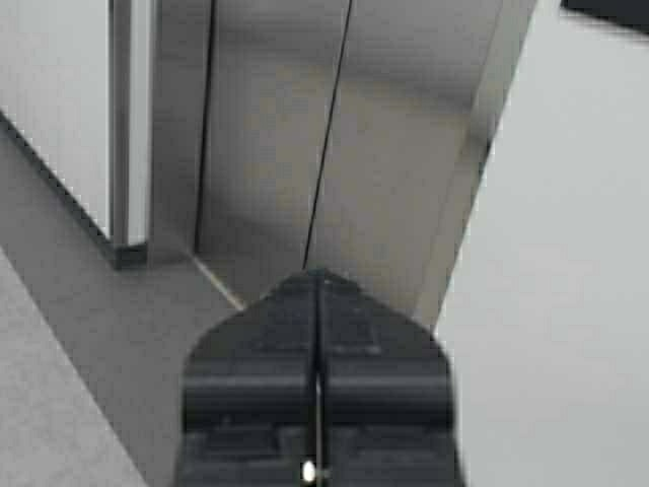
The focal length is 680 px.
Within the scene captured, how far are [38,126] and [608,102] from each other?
2.182 m

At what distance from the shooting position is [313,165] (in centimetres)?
165.2

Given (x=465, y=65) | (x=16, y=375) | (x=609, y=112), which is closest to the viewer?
(x=609, y=112)

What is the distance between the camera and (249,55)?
5.770ft

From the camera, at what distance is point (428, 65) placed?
1302 millimetres

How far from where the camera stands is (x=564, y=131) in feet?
2.681

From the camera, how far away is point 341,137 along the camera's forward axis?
5.084 feet

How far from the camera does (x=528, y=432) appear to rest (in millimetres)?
953

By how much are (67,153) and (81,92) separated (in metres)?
0.289

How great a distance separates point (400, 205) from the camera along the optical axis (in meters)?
1.442

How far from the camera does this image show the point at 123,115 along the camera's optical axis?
189.1 cm

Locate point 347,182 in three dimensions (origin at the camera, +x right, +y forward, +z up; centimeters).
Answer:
(5.3, 156.6, 18.8)

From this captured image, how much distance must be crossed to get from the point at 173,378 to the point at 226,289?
443 millimetres

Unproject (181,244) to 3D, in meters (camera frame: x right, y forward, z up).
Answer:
(-0.470, 2.201, 0.061)

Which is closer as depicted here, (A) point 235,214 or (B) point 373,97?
(B) point 373,97

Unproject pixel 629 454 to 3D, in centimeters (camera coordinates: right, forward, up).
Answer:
(38.1, 83.7, -24.0)

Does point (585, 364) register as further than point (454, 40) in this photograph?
No

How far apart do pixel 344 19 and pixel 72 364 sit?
108.9cm

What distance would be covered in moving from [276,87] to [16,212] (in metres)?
1.124

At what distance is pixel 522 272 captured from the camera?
908 mm

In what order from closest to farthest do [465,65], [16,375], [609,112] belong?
1. [609,112]
2. [465,65]
3. [16,375]

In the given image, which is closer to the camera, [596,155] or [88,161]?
[596,155]

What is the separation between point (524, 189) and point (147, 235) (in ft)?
4.884
